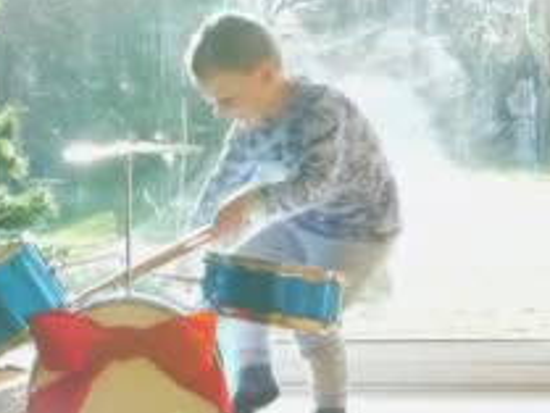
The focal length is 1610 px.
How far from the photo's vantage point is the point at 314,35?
12.9 ft

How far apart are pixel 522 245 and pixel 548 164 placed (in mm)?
208

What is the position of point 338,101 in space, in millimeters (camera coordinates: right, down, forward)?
(127, -214, 3297)

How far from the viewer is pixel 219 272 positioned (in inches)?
119

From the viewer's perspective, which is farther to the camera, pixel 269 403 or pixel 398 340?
pixel 398 340

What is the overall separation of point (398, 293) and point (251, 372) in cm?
80

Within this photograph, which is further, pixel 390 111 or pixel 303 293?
pixel 390 111

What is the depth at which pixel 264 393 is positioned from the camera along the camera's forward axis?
10.8ft

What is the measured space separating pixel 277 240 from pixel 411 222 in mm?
749

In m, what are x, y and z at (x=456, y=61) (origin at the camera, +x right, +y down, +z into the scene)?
(0.43, -0.35, 3.92)

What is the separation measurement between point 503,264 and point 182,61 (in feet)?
3.01

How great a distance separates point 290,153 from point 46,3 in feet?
3.25

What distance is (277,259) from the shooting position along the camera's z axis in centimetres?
331

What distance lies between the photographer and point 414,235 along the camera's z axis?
13.1 ft

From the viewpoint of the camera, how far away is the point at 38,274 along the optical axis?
303 cm

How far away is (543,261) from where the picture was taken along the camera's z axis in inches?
156

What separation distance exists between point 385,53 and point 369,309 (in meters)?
0.62

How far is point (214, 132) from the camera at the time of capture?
394 cm

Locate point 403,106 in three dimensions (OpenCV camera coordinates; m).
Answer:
(0.31, -0.24, 3.94)

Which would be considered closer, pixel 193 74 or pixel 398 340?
pixel 193 74

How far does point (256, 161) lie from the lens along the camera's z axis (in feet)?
11.0
